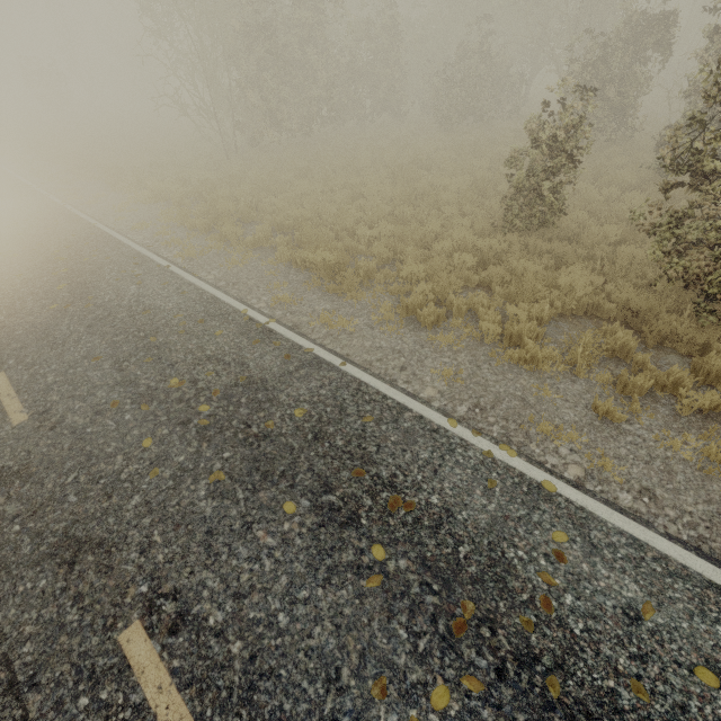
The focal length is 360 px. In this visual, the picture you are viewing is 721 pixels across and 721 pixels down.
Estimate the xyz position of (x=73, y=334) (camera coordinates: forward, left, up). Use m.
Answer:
(6.40, 5.09, 0.47)

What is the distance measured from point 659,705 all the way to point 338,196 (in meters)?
12.4

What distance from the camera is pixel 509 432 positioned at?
15.2ft

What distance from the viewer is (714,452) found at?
4164 mm

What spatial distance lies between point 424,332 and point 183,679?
207 inches

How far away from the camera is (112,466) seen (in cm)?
423

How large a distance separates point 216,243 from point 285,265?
8.61ft

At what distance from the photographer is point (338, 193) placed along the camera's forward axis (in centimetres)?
1205

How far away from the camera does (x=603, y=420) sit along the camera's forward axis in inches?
186

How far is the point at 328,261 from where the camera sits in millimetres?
7434

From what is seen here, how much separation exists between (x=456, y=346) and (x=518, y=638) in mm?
4018

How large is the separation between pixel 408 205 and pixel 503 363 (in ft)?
24.7

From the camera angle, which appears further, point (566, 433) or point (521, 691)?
point (566, 433)

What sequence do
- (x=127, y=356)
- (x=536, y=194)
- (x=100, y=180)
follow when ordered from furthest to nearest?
(x=100, y=180)
(x=536, y=194)
(x=127, y=356)

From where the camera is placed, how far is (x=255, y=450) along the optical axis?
4.34 m

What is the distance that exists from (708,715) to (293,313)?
22.2ft

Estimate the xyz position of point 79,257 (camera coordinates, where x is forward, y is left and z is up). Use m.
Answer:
(9.08, 7.08, 2.60)

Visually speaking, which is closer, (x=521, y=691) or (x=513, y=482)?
(x=521, y=691)

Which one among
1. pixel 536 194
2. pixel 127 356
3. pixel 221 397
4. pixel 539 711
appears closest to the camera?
pixel 539 711

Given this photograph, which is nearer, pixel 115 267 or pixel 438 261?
pixel 438 261

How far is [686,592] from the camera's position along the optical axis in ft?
10.2

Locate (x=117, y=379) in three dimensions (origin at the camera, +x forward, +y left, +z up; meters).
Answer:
(5.42, 3.65, -0.28)

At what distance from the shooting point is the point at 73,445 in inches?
177
